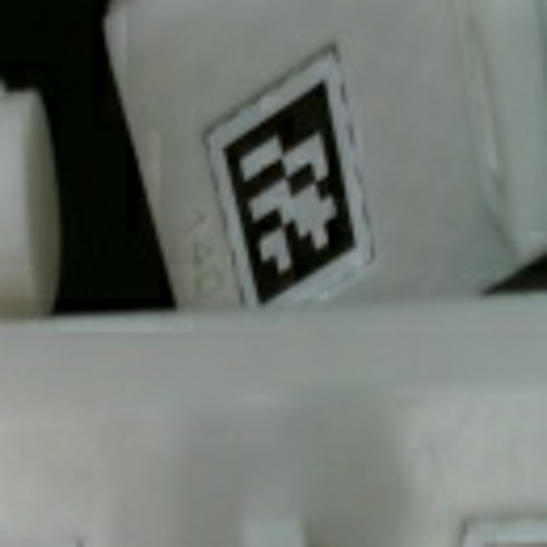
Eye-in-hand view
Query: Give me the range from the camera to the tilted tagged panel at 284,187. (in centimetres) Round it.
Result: 13 cm
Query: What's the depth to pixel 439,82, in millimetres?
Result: 124 mm
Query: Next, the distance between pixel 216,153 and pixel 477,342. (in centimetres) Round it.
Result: 6 cm
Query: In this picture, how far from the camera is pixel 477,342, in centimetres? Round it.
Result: 8 cm
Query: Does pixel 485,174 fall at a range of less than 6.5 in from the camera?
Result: Yes
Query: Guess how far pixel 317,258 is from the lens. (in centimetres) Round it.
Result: 13 cm
